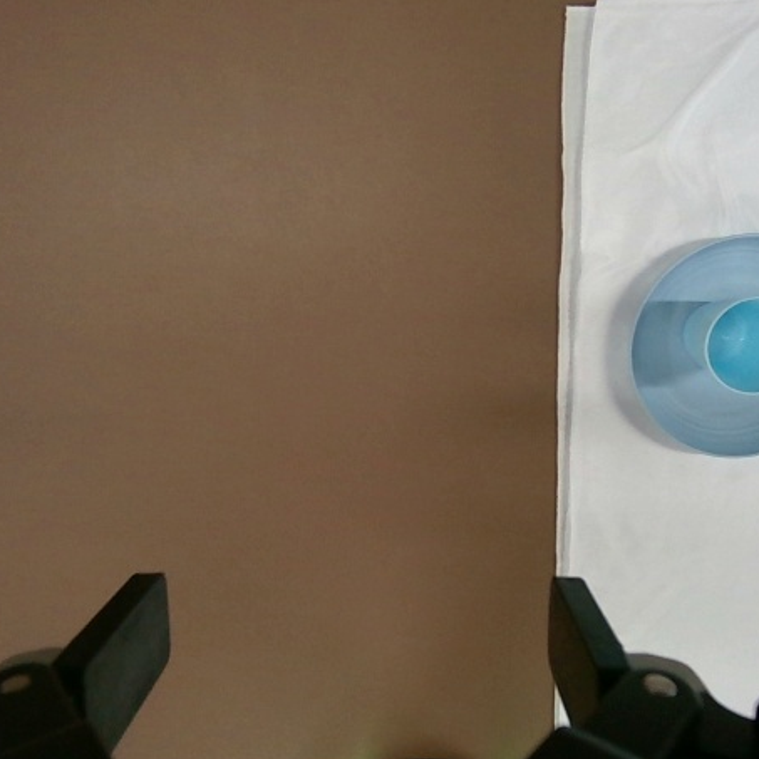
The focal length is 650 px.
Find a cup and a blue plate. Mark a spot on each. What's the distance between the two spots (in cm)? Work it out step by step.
Cup: pixel (749, 340), depth: about 56.4 cm
Blue plate: pixel (712, 419), depth: about 59.7 cm
Offset across the image: about 7.3 cm
Depth offset = 59.7 - 56.4 = 3.3 cm
Straight-line distance = sqrt(offset across the image^2 + depth offset^2) = sqrt(7.3^2 + 3.3^2) = 8.0 cm
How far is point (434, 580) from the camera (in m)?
0.649
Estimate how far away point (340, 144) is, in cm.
57.3
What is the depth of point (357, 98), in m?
0.565
